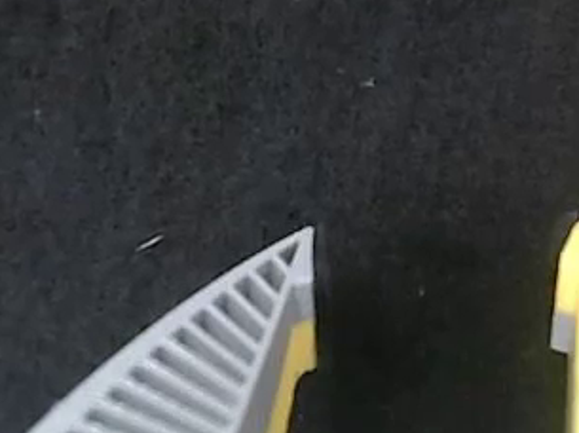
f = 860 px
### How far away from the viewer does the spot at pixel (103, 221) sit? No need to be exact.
0.14 m.

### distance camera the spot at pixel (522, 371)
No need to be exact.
0.14 m.

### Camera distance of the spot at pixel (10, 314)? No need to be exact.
0.14 m.

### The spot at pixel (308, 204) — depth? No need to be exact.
0.14 m.

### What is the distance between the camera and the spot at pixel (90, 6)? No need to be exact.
0.14 m.

